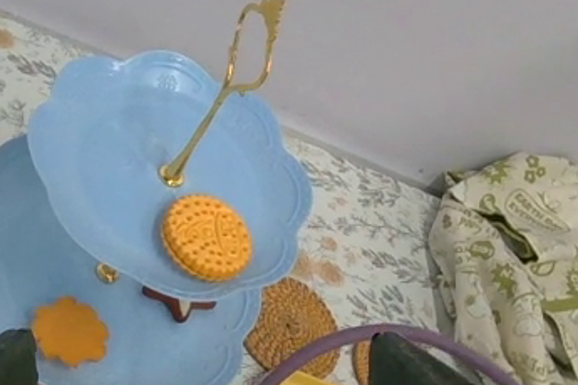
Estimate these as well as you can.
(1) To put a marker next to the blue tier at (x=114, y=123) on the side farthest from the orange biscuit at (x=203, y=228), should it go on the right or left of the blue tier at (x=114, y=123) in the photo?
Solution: Left
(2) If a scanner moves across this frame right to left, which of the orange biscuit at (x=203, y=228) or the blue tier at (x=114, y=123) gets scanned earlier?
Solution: The orange biscuit
